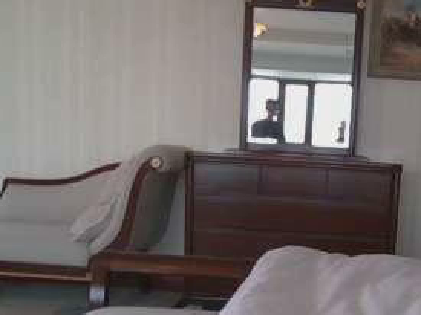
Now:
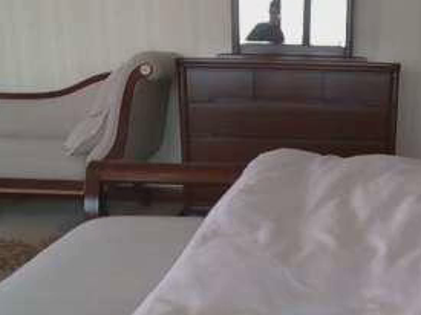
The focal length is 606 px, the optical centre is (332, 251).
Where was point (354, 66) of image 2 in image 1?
[357, 165]
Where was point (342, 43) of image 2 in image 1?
[345, 143]
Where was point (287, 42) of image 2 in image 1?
[290, 139]
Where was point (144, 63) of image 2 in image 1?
[155, 156]
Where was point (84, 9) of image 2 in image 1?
[100, 103]
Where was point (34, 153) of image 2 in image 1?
[39, 238]
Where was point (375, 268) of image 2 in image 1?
out of view
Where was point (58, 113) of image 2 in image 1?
[66, 200]
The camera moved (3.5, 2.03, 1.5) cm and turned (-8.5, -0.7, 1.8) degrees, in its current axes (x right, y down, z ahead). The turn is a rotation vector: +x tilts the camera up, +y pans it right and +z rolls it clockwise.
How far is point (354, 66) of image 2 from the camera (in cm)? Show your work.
Same point in image 1: (357, 165)
Lens distortion: small
Without the rotation = (357, 165) rotated by (8.5, 0.7, -1.8) degrees = (361, 70)
Shift in x = 361 − 354 = 7 px, too small to triangulate
Estimated depth ≈ 309.3 cm
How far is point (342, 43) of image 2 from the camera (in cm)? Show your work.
Same point in image 1: (345, 143)
Lens distortion: small
Without the rotation = (345, 143) rotated by (8.5, 0.7, -1.8) degrees = (348, 46)
Shift in x = 348 − 342 = 6 px, too small to triangulate
Estimated depth ≈ 347.4 cm
